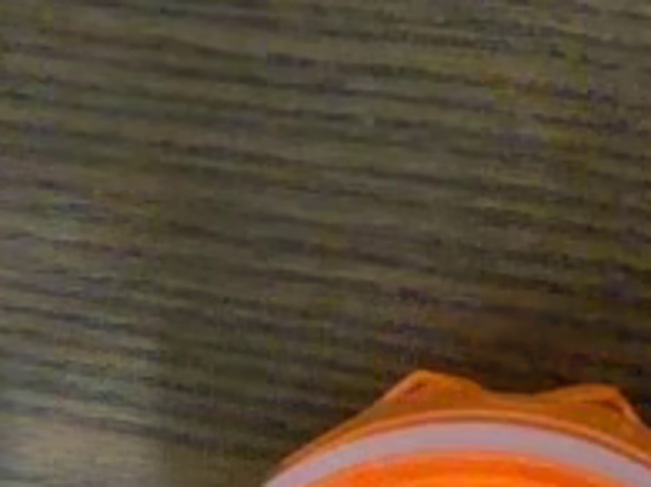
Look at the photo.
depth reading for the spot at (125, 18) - 3.9 inches
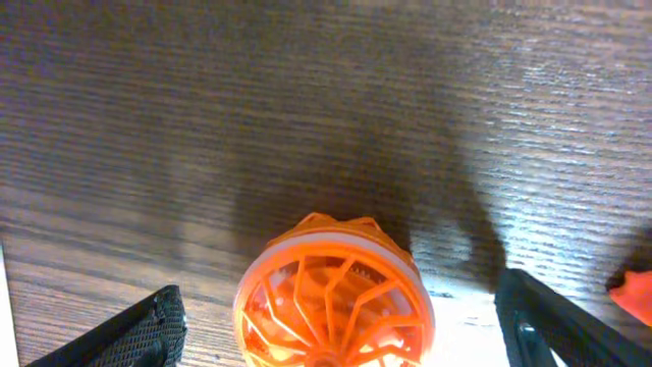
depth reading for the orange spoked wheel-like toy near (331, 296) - 3.1 inches
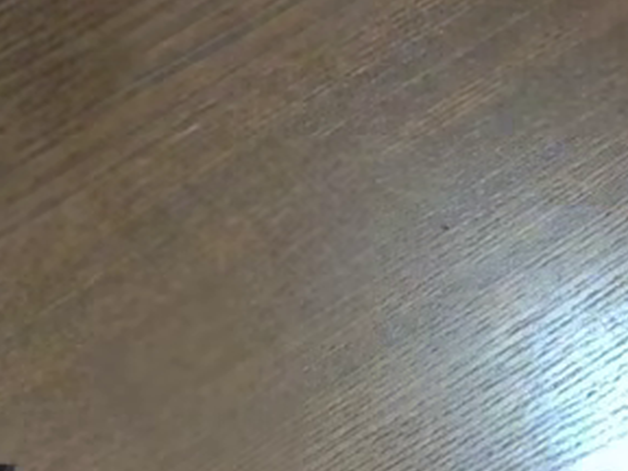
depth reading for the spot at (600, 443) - 8.7 inches
